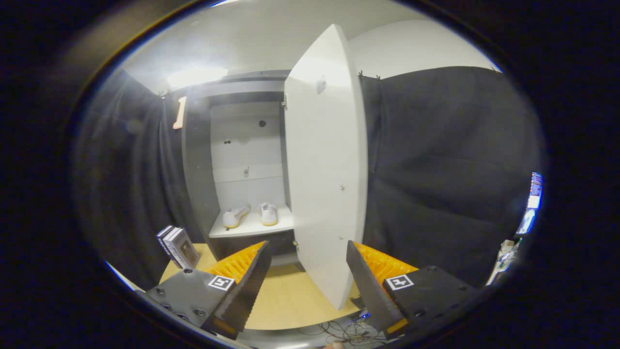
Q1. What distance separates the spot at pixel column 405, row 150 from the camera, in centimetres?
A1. 90.5

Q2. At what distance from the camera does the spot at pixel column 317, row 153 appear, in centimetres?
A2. 31.0

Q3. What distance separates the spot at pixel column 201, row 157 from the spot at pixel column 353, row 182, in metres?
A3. 0.580

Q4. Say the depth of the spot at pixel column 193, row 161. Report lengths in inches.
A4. 16.4

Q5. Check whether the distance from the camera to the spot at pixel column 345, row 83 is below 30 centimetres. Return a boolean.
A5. True

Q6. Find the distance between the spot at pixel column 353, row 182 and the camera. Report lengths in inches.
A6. 8.6

